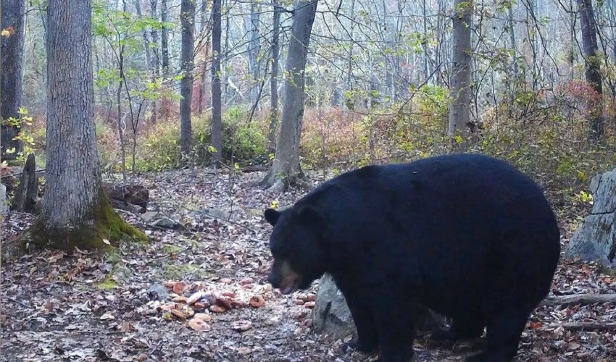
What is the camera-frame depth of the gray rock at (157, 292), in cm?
789.8
